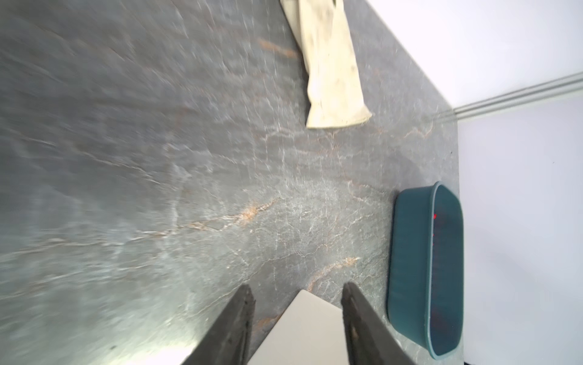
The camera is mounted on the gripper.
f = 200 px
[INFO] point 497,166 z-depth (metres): 0.589
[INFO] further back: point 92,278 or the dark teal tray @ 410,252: dark teal tray @ 410,252
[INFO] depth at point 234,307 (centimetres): 7.7
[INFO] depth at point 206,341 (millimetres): 64
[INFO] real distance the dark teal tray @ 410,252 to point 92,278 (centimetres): 36.1
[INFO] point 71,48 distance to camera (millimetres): 129
